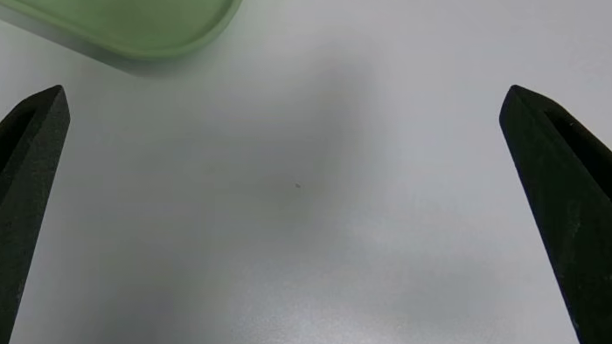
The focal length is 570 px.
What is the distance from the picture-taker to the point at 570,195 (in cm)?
9.6

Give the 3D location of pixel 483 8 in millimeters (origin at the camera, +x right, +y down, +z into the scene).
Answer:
(72, -68, 239)

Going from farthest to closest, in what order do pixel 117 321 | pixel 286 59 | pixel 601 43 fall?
1. pixel 601 43
2. pixel 286 59
3. pixel 117 321

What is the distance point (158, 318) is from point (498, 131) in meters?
0.150

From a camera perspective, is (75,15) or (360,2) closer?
(75,15)

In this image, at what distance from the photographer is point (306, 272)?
0.216 meters

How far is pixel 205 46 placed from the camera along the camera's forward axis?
0.217 m

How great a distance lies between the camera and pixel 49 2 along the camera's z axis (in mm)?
206

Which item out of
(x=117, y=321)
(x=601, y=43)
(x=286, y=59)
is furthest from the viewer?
(x=601, y=43)

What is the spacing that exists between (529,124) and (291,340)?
0.439 ft

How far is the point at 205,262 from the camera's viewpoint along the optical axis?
0.210 meters

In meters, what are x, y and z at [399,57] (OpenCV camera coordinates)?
(0.037, -0.046, 0.231)

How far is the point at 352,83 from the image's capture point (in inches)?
8.91

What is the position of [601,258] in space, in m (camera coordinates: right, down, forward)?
(0.042, 0.012, 0.088)

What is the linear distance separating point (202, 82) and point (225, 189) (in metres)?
0.043

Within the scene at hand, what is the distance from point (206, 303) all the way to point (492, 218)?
0.374 feet

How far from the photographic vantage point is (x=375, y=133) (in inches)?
8.90

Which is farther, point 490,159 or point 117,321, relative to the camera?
point 490,159

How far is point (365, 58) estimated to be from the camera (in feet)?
0.749

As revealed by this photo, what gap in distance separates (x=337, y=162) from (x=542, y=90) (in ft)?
0.295

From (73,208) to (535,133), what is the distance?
0.161m

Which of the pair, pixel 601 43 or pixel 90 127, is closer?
pixel 90 127

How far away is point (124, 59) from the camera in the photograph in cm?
21.1
